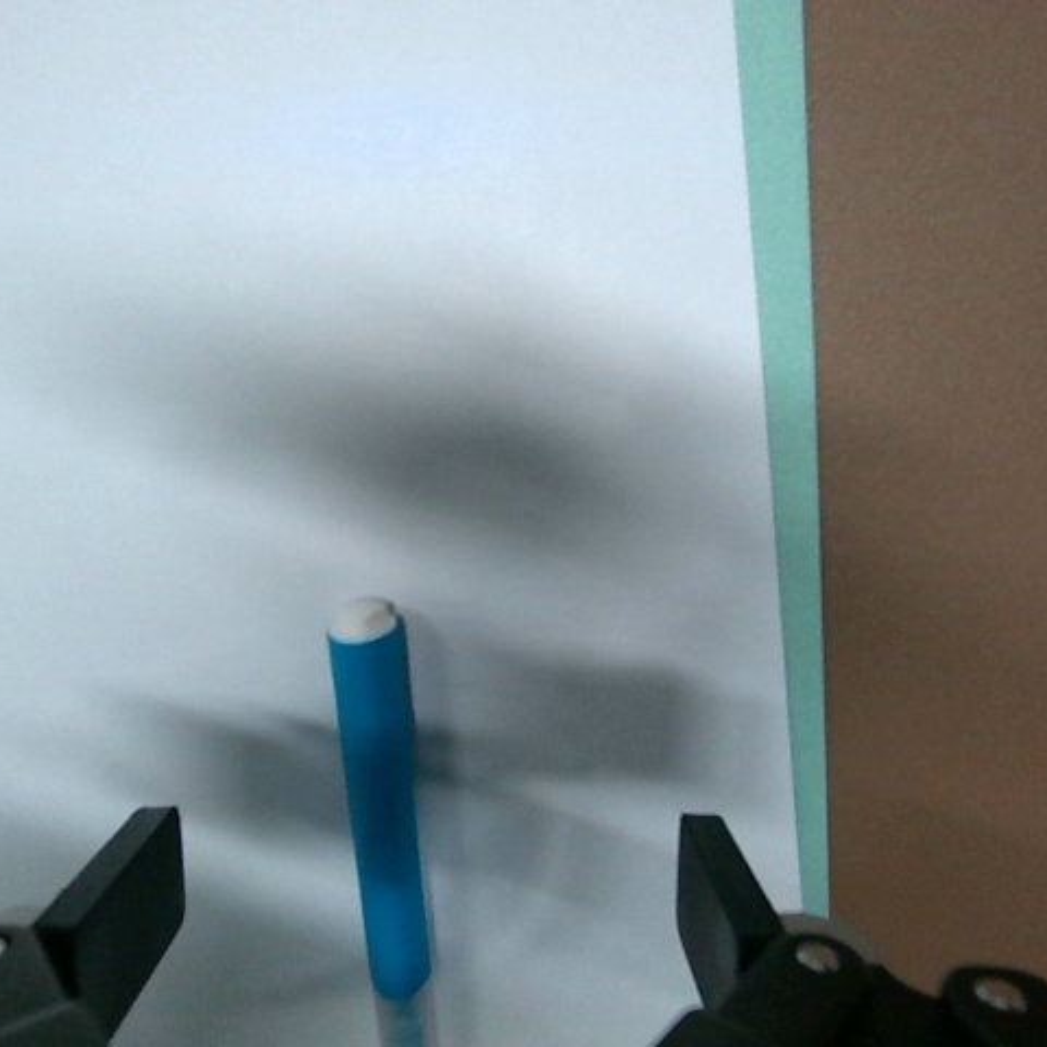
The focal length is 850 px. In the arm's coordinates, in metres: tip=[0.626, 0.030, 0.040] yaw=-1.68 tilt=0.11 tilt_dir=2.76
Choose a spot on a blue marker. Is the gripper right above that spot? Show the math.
Blue marker: at (382, 803)
Going straight down, the gripper lands at: (452, 737)
Gap right in the image ≈ -0.016 m
Gap up in the image ≈ -0.011 m
Image right, in the arm's axes = (cos(yaw), sin(yaw)) = (cos(-1.68), sin(-1.68)) = (-0.109, -0.994)
Image up, in the arm's axes = (-sin(yaw), cos(yaw)) = (0.994, -0.109)
Move = gap right * image right + gap up * image up = -0.016 * (-0.109, -0.994) + (-0.011) * (0.994, -0.109) = (-0.009, 0.017) m
New position = tip + move = (0.626, 0.030) + (-0.009, 0.017) = (0.617, 0.047) m
Distance to move = sqrt((-0.009)^2 + 0.017^2) = 0.019 m
Lined up (within 0.02 m)? 0.019 < 0.02, so yes
